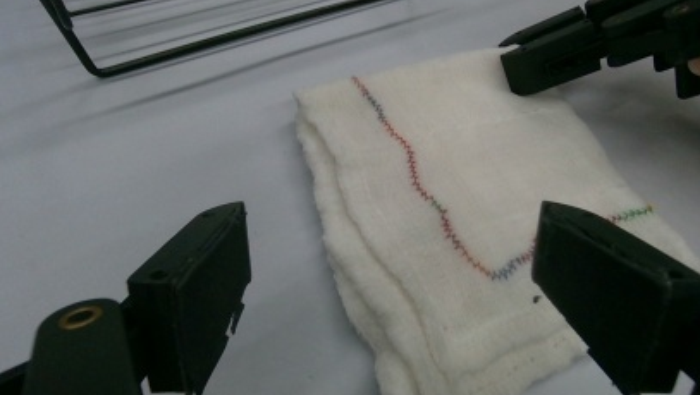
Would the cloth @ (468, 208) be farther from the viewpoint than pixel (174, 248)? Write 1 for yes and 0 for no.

1

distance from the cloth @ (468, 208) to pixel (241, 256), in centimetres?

9.2 centimetres.

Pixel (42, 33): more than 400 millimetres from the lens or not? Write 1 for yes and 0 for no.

0

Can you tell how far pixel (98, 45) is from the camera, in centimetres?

19.1 centimetres.

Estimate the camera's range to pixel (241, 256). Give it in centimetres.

8.6 centimetres.

